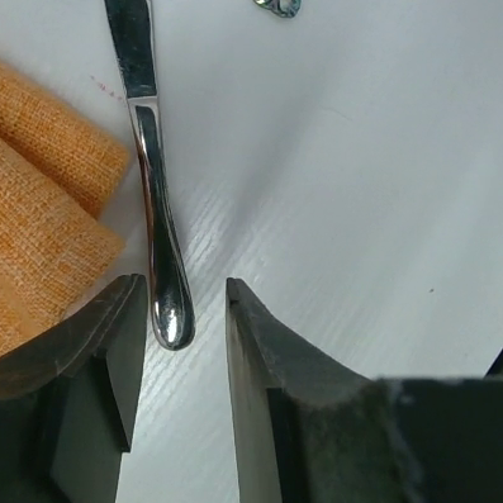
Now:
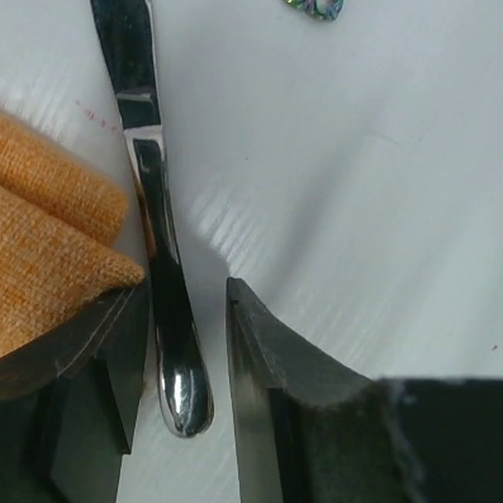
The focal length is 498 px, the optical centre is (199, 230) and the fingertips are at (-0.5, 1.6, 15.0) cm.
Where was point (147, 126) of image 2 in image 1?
[146, 96]
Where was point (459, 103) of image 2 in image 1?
[397, 86]
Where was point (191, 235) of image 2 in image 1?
[180, 185]
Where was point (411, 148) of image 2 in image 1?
[358, 122]
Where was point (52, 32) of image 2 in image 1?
[75, 22]
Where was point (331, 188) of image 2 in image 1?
[293, 151]
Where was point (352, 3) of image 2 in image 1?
[309, 4]
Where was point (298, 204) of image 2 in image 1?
[266, 163]
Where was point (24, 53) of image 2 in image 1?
[53, 38]
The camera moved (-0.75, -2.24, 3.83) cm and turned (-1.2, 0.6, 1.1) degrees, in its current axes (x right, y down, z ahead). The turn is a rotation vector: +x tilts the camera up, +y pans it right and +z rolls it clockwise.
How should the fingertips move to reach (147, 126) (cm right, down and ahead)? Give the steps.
Match in image 1: (146, 96)
Lens distortion: small
Corrected for the turn = (146, 96) rotated by (1.2, -0.6, -1.1) degrees = (138, 86)
Shift in y = 86 - 126 = -40 px
Pixels from centre = 86 - 230 = -144 px
Depth = (focal length × move down - pixels from centre × move ahead) / shift = (498 × (-2.24) - (-144) × 3.83) / (-40) = (-1115.52 - (-551.52)) / (-40) = -564 / (-40) = 14.1 cm
Right of the camera = (x - centre x) × depth / focal length = (147 - 199) × 14.1 / 498 = -1.5 cm
Down from the camera = (y - centre y) × depth / focal length = (126 - 230) × 14.1 / 498 = -2.9 cm
From the fingertips = (right, down, depth) - fingertips = (-1.5, -2.9, 14.1) - (-0.5, 1.6, 15.0) = (-1.0, -4.5, -0.9) cm
Is that point where the fingertips would close? no
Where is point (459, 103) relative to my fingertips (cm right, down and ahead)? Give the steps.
Match in image 1: (397, 86)
Lens distortion: small
Corrected for the turn = (397, 86) rotated by (1.2, -0.6, -1.1) degrees = (389, 71)
Shift in x = 389 - 459 = -70 px
Pixels from centre = 389 - 199 = 190 px
Depth = (focal length × move right - pixels from centre × move ahead) / shift = (498 × (-0.75) - 190 × 3.83) / (-70) = (-373.5 - 727.7) / (-70) = -1101.2 / (-70) = 15.7 cm
Right of the camera = (x - centre x) × depth / focal length = (459 - 199) × 15.7 / 498 = 8.2 cm
Down from the camera = (y - centre y) × depth / focal length = (103 - 230) × 15.7 / 498 = -4.0 cm
From the fingertips = (right, down, depth) - fingertips = (8.2, -4.0, 15.7) - (-0.5, 1.6, 15.0) = (8.7, -5.6, 0.7) cm
Is that point where the fingertips would close? no
